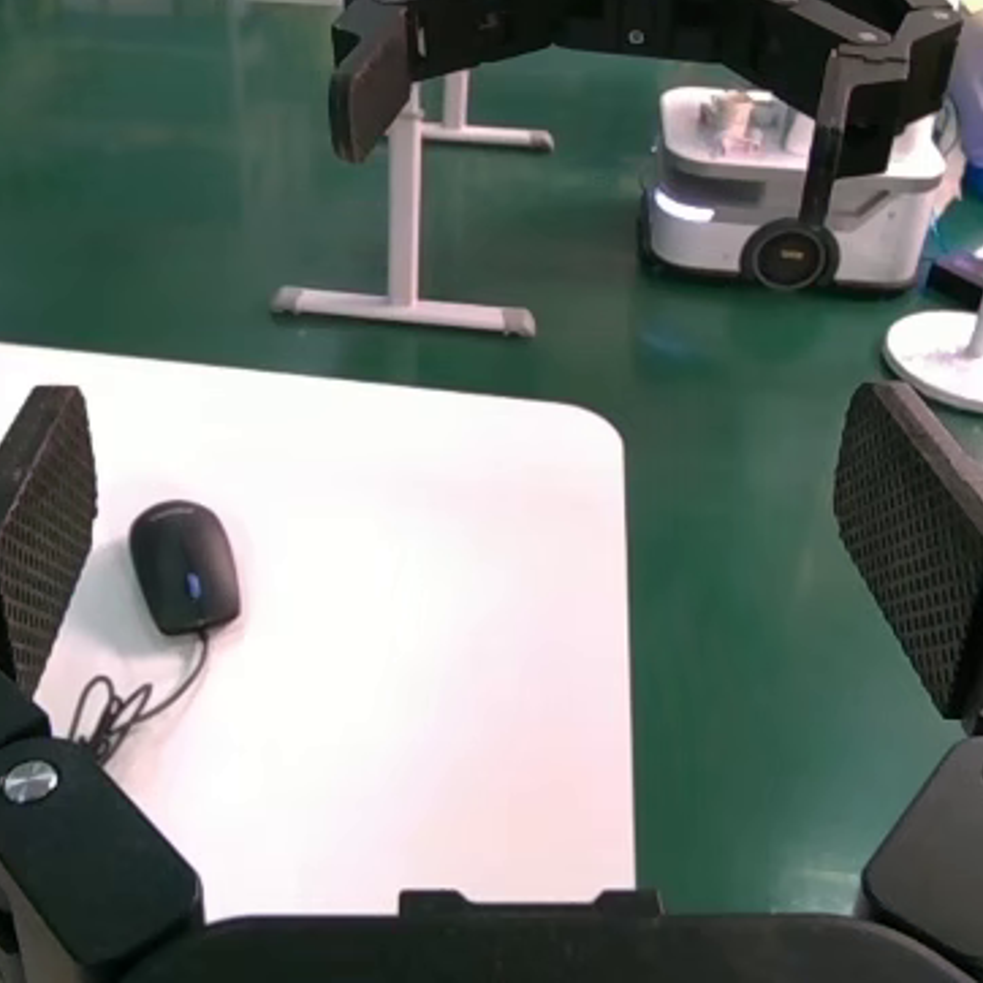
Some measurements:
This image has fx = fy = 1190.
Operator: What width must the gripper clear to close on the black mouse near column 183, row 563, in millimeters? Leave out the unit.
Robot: 55
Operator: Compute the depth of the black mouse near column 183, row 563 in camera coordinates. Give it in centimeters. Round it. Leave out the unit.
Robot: 70
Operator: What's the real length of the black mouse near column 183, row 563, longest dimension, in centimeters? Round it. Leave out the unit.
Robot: 8
